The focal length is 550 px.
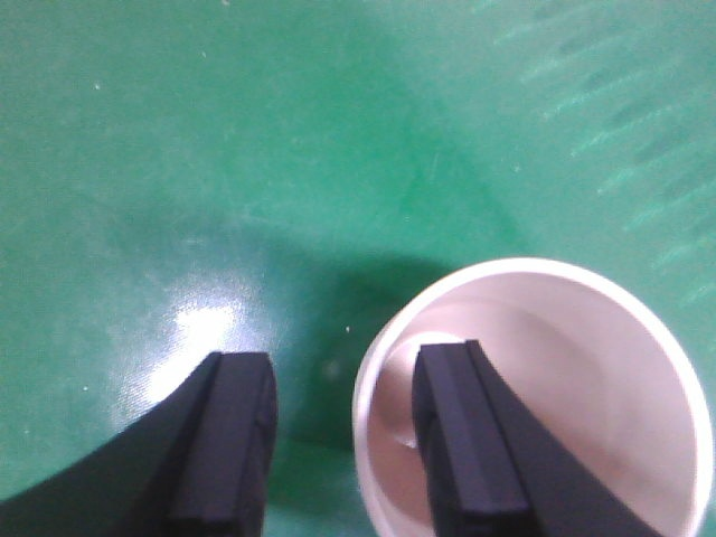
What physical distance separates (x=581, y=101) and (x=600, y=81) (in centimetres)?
1.4

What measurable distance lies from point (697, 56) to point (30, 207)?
29.8 centimetres

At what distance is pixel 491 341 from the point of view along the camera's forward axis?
187mm

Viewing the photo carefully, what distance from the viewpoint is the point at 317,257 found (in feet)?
0.751

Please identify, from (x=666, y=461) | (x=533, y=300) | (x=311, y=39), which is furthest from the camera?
(x=311, y=39)

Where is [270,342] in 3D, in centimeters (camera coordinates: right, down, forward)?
(-3.1, 4.0, 22.2)

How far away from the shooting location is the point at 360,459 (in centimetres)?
12.1

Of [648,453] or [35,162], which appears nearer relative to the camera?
[648,453]

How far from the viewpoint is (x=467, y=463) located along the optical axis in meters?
0.077

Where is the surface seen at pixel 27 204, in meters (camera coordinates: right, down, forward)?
(-0.130, -0.016, 0.225)

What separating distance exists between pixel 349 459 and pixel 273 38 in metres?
0.179

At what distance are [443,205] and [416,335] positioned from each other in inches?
2.52

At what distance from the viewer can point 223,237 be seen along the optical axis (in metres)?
0.228

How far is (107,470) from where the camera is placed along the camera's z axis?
7.2 centimetres

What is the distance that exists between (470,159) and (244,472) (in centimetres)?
18.7

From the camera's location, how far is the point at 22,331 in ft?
0.713

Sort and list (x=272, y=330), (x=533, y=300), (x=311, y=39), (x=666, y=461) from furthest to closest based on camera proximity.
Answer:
(x=311, y=39)
(x=272, y=330)
(x=533, y=300)
(x=666, y=461)

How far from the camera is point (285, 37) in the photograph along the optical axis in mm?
244

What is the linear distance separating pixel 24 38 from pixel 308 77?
12.2 cm

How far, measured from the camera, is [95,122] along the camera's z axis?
0.763 ft

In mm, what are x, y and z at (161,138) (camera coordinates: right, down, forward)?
(-78, -44, 233)

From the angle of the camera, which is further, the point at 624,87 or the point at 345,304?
the point at 624,87
